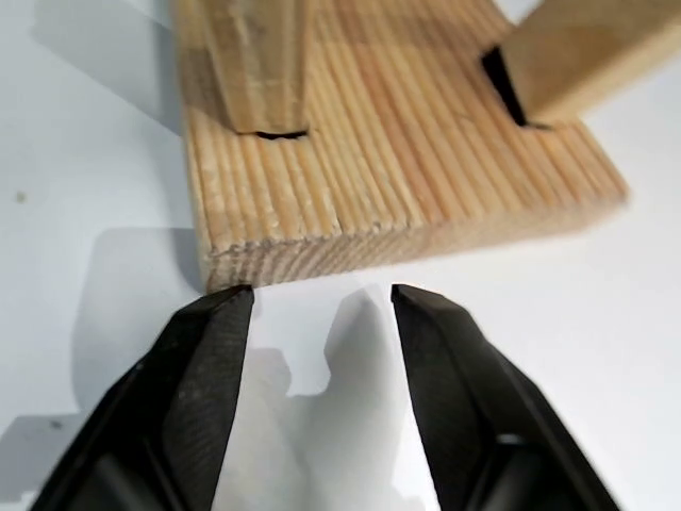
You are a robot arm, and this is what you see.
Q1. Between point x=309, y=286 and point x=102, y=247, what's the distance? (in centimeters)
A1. 6.8 cm

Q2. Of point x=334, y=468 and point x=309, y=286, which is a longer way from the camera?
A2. point x=309, y=286

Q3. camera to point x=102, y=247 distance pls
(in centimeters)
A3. 10.5 cm

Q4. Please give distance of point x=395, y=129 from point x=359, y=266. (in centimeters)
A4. 5.1 cm

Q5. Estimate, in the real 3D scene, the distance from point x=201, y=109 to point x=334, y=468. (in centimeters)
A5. 11.6 cm

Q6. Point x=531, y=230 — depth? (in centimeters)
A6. 13.7 cm

